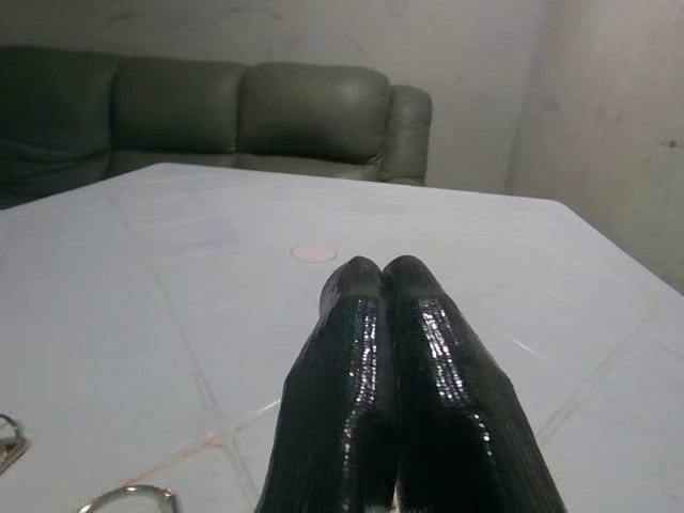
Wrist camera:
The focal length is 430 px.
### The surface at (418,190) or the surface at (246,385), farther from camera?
surface at (418,190)

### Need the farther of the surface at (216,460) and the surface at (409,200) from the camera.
surface at (409,200)

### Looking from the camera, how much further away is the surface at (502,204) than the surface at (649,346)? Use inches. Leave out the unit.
17.3

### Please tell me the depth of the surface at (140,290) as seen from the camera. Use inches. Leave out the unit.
14.5

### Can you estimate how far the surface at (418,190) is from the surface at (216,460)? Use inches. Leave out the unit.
27.4

